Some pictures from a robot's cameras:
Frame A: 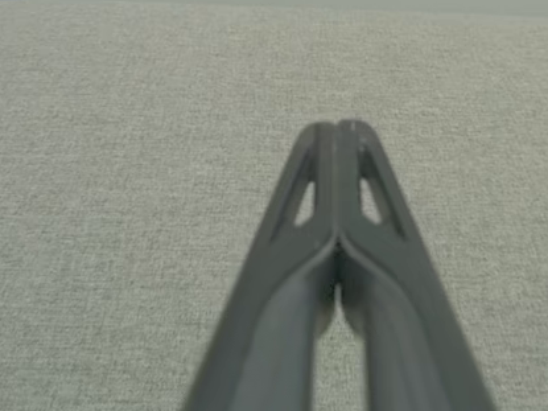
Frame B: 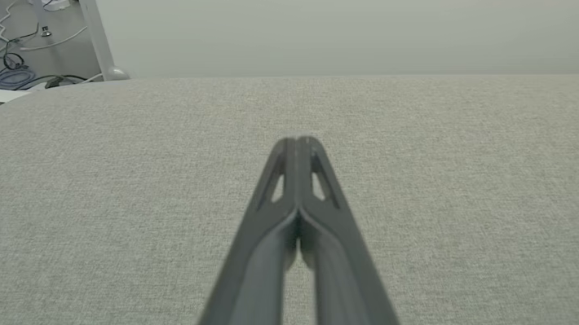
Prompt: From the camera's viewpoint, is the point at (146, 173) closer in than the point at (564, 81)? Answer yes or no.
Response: yes

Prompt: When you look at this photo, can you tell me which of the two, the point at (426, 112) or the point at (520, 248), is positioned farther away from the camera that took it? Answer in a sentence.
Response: In terms of distance to the camera, between the point at (426, 112) and the point at (520, 248) the larger belongs to the point at (426, 112).

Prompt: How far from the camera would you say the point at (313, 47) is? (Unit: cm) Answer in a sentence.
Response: Along the camera's viewing axis, the point at (313, 47) is 66.9 cm out.

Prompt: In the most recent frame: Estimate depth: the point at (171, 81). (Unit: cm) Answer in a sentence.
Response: The depth of the point at (171, 81) is 46.7 cm.

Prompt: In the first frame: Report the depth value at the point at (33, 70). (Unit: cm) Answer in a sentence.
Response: Measured from the camera, the point at (33, 70) is 37.1 cm away.

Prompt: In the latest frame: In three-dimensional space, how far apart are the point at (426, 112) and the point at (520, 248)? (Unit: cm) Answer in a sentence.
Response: As the crow flies, the point at (426, 112) to the point at (520, 248) is 15.9 cm.

